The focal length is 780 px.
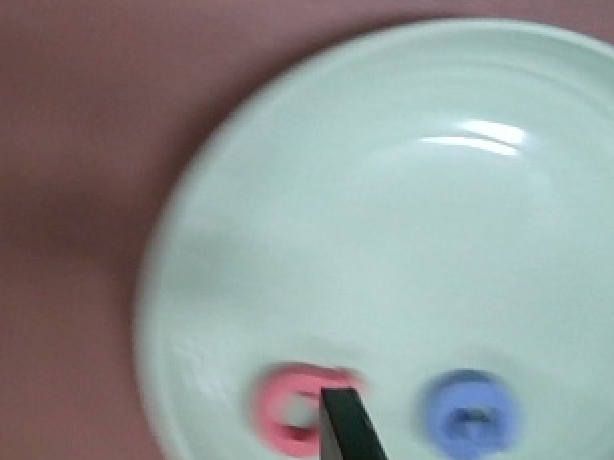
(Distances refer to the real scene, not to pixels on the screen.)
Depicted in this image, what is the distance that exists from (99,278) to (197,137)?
0.059 metres

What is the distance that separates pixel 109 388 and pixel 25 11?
0.132m

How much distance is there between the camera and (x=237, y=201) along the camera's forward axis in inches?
9.81

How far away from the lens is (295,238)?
26.0 centimetres

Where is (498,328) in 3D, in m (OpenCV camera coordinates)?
(0.064, 0.032, 0.281)

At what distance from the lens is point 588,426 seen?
0.295 m

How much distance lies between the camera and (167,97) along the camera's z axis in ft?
0.803

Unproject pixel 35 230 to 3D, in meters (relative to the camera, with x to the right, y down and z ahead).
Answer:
(-0.091, 0.000, 0.252)

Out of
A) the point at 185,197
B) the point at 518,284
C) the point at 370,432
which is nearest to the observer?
the point at 370,432

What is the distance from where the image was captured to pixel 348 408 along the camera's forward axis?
14.7 cm

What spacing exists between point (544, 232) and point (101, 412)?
0.163 metres

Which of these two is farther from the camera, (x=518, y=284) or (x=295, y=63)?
(x=518, y=284)

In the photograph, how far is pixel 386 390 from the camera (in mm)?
282

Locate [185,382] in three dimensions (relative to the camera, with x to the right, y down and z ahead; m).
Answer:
(-0.040, 0.050, 0.260)

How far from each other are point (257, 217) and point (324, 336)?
0.048 metres

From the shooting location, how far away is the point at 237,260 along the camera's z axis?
258 millimetres

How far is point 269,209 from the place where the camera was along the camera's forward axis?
0.836 feet

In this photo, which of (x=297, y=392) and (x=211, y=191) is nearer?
(x=211, y=191)

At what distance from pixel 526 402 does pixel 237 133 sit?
0.467ft

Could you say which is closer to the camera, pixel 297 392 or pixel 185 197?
pixel 185 197

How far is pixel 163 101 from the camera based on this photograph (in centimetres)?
24.5

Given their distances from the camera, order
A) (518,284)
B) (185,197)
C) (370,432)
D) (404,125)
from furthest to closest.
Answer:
(518,284) > (404,125) > (185,197) > (370,432)

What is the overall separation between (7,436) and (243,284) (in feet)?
0.335
